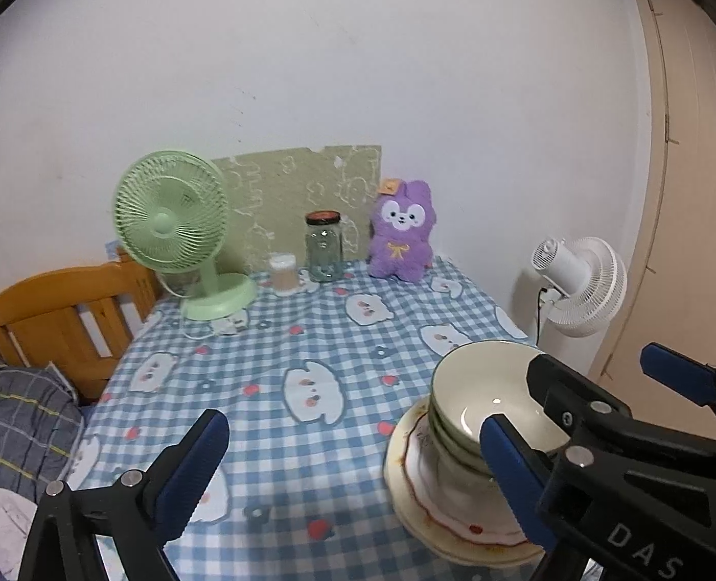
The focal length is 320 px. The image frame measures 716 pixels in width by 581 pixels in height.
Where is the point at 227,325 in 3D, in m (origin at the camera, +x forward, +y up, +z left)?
(0.532, -0.060, 0.236)

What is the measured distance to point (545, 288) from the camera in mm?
740

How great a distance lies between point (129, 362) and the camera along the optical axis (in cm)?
43.3

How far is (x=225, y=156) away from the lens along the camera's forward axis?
59.3 centimetres

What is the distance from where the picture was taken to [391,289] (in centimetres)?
63.2

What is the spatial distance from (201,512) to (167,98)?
0.743m

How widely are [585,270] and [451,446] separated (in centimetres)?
74.1

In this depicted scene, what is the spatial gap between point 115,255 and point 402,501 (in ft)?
2.604

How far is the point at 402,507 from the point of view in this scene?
0.210 metres

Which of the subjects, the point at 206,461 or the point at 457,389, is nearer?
the point at 206,461

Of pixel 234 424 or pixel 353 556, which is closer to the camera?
pixel 353 556

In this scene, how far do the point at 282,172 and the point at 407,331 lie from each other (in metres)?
0.429

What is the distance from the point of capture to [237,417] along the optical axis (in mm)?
345

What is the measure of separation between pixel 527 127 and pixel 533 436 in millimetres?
798

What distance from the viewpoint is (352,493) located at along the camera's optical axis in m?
0.262

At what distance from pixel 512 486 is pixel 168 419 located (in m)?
0.413

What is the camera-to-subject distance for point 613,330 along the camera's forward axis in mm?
1023

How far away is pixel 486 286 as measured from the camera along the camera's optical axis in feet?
2.890

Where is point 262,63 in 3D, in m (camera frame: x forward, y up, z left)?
(0.513, 0.487, 0.195)

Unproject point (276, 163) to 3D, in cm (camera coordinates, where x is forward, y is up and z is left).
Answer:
(62.6, 27.8, 17.3)

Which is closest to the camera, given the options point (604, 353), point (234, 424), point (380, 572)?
point (380, 572)

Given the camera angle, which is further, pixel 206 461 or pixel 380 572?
pixel 380 572

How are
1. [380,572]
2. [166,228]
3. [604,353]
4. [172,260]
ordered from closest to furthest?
1. [380,572]
2. [166,228]
3. [172,260]
4. [604,353]
